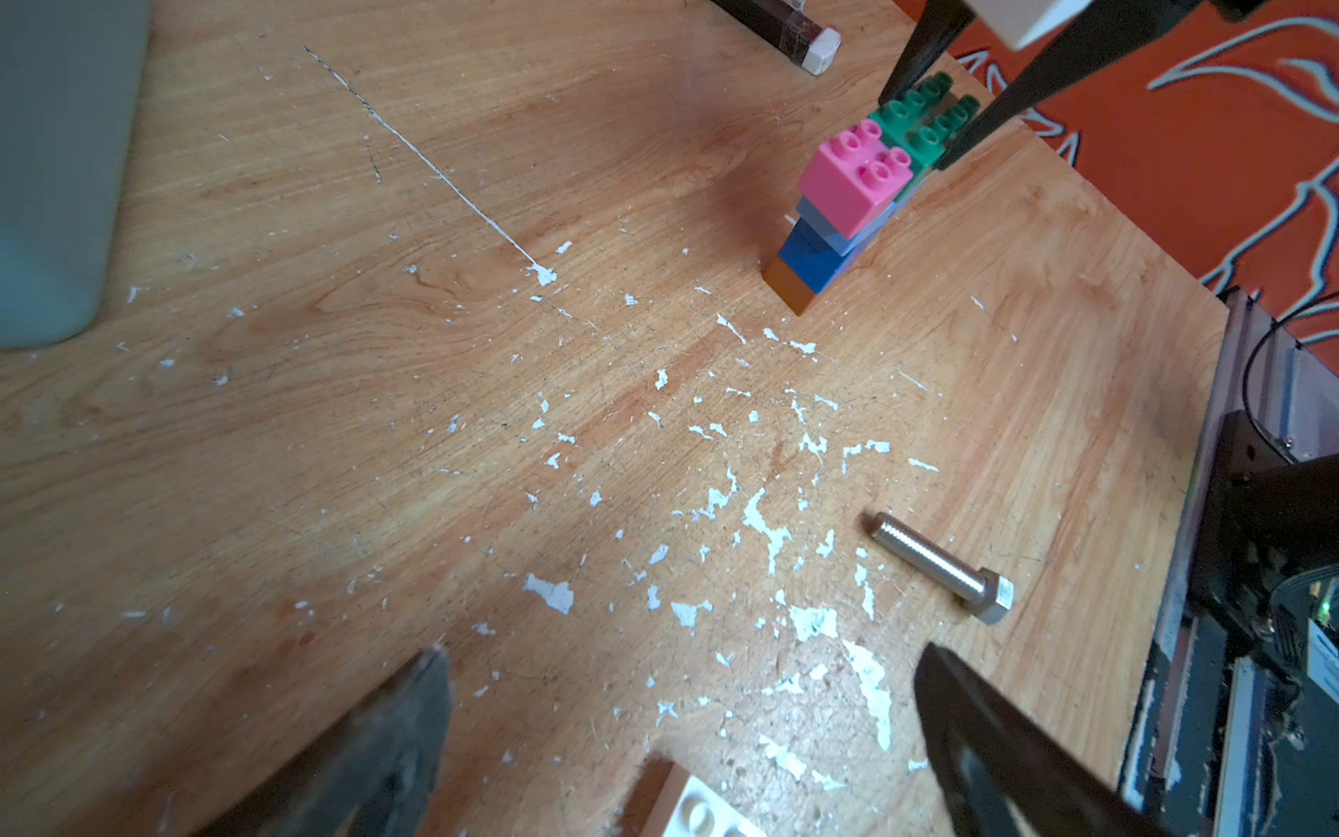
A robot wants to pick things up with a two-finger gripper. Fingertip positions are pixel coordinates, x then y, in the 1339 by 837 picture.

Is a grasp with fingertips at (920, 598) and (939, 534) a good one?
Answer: Yes

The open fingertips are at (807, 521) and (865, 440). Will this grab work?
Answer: No

